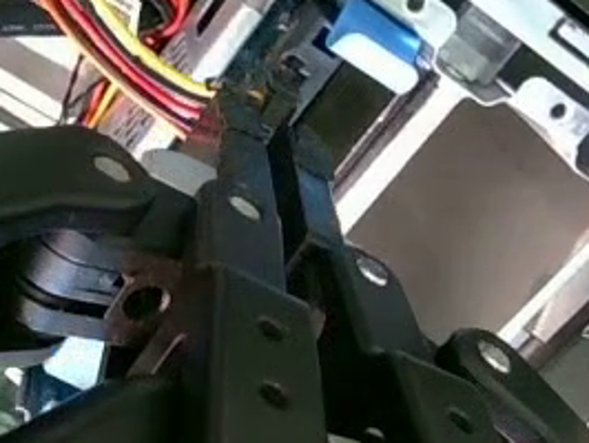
**Question:** Of pixel (246, 229) and pixel (218, 134), which one is farther from the camera?
**Answer:** Pixel (218, 134).

**Question:** What distance is pixel (563, 224) from the camera at?
**Answer:** Approximately 8.4 inches.

**Question:** Roughly how far is pixel (563, 224) from pixel (246, 229) in the actual scene?
**Answer:** Approximately 4.6 inches.

**Question:** Could you estimate how far pixel (111, 156) is from the camera?
**Answer:** Approximately 4.6 inches.

**Question:** What's the depth of pixel (559, 359) in this frame?
**Answer:** Approximately 7.1 inches.

**Question:** Let me know the depth of pixel (417, 213).
**Answer:** Approximately 11.0 inches.

**Question:** Let me know the depth of pixel (218, 65).
**Answer:** Approximately 6.6 inches.

